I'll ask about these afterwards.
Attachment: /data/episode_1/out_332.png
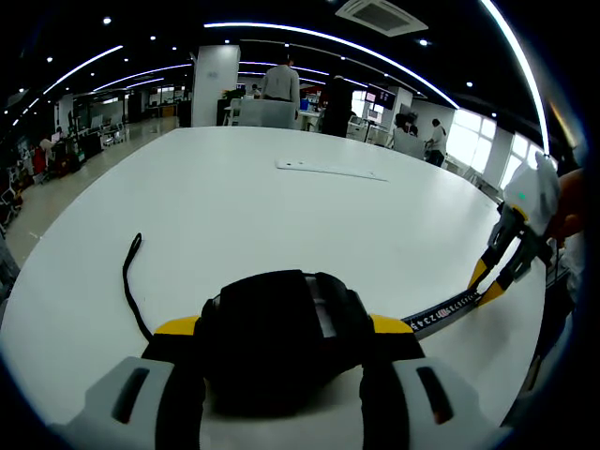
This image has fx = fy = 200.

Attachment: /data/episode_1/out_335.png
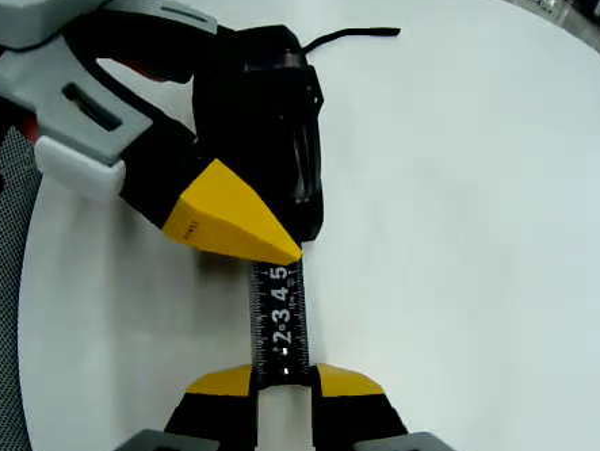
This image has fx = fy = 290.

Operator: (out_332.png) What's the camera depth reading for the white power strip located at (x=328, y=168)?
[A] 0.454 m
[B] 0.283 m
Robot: A
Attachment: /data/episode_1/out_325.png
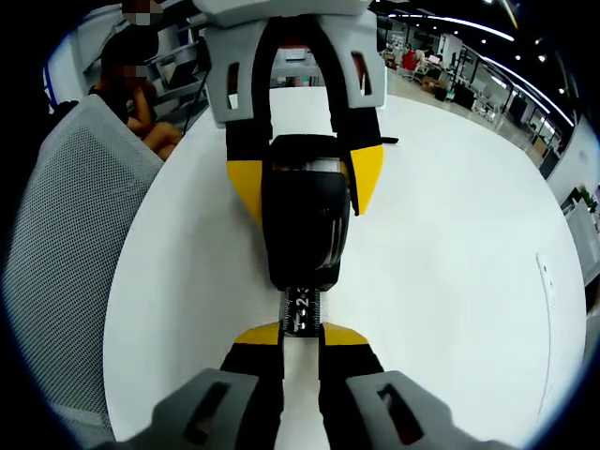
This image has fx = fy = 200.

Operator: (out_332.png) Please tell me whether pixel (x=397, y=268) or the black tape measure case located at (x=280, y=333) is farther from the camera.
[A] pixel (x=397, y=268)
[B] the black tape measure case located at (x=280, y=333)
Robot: A
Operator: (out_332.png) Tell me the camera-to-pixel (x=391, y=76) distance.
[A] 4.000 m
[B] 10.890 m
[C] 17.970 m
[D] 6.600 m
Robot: A
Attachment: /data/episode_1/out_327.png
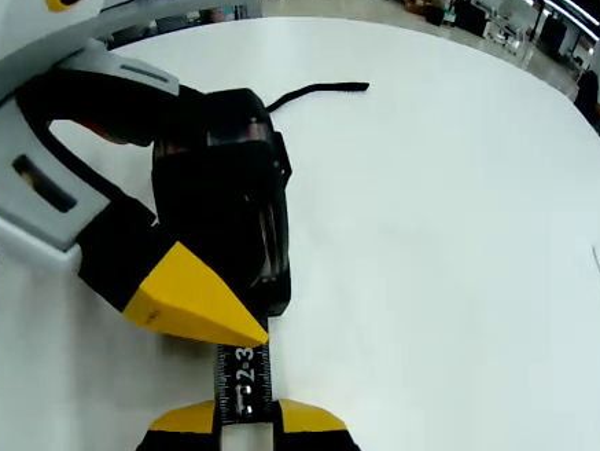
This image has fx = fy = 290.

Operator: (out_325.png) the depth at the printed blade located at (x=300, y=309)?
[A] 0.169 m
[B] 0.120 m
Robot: B
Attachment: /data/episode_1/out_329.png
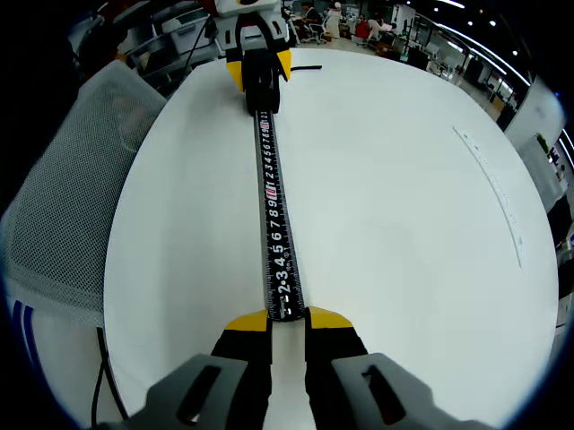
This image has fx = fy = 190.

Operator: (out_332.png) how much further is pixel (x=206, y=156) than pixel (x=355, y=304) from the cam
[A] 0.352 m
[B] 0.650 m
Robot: A
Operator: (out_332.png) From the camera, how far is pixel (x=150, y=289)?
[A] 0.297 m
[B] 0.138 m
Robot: B
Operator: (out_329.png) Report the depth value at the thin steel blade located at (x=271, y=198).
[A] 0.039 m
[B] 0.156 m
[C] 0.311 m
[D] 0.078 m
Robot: B
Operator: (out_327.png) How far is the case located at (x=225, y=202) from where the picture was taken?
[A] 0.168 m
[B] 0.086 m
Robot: B
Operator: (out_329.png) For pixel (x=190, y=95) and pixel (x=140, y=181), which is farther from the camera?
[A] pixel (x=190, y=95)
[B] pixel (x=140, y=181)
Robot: A
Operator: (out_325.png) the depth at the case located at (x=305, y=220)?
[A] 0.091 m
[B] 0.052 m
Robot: A
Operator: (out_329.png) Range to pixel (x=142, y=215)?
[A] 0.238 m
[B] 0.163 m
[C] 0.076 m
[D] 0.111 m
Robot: B
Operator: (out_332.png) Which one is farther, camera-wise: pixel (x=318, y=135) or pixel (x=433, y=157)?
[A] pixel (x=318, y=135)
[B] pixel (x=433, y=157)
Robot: B
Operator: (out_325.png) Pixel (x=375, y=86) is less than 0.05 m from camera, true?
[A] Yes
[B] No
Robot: B
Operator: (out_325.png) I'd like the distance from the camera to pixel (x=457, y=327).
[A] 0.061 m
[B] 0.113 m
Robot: B
